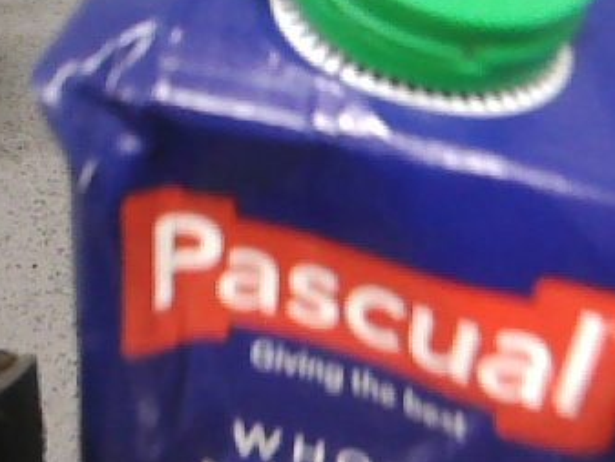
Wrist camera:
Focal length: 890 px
Q: distance between the spot at pixel (187, 309) and the spot at pixel (573, 103)? Report lengths in millimeters.
44
How much distance lies between the spot at pixel (289, 315) and the spot at pixel (406, 408), point to point? Report lengths in millimeters.
16
Between the spot at pixel (198, 152) and the spot at pixel (468, 448), how far is it? Report lengths in millimeters.
42
